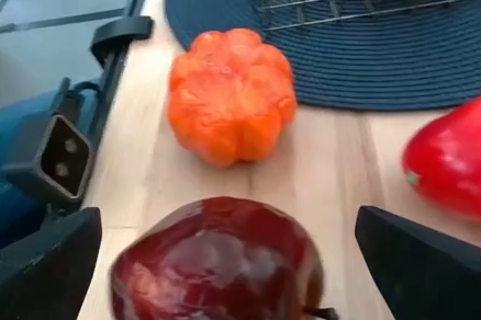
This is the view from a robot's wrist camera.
the fruit at <232, 104> width estimate	0.070 m
dist the fruit at <232, 104> to the apple at <217, 282>	0.097 m
